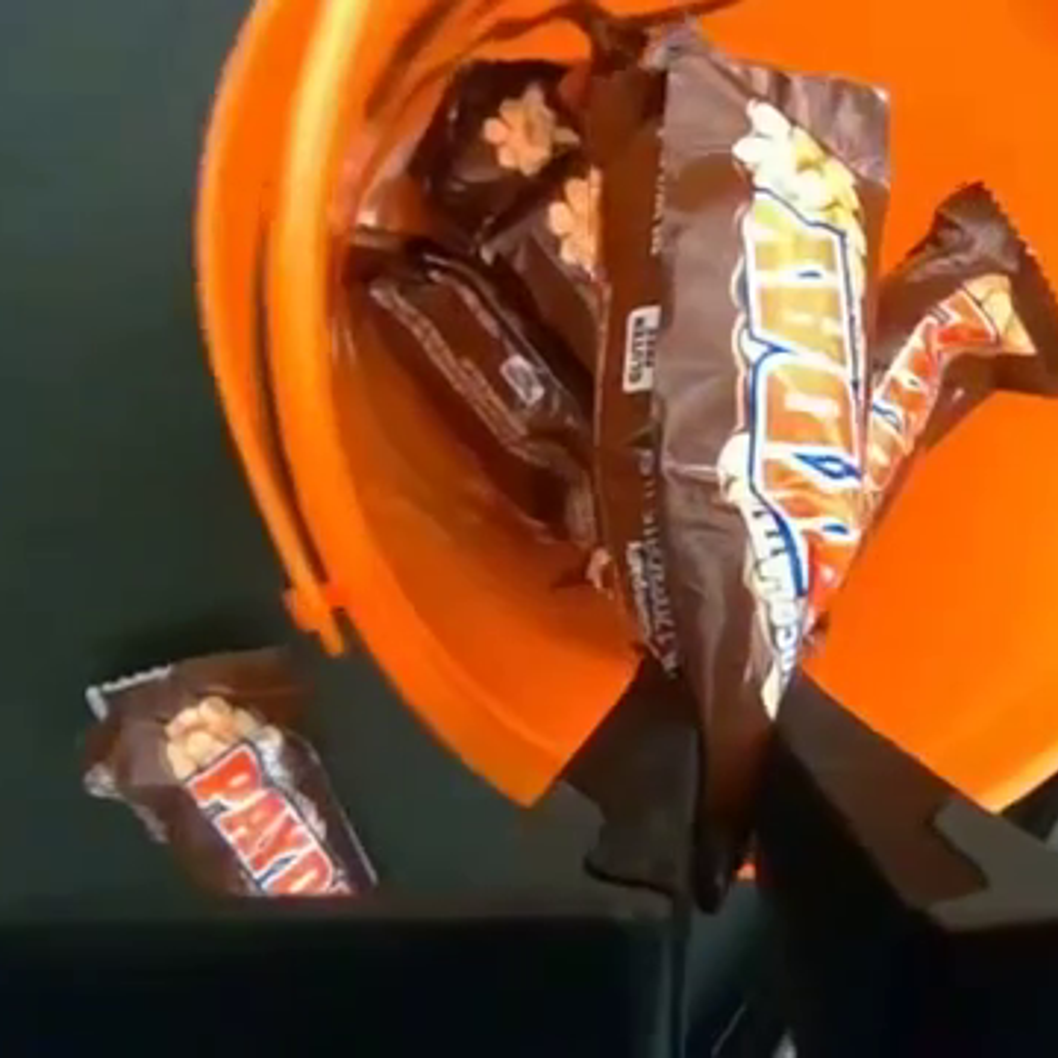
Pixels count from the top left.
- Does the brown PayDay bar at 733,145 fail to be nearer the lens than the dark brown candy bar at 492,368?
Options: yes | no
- no
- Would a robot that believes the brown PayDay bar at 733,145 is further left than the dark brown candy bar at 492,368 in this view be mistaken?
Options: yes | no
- yes
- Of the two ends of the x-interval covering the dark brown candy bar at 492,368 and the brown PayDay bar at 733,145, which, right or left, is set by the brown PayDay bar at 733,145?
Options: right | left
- right
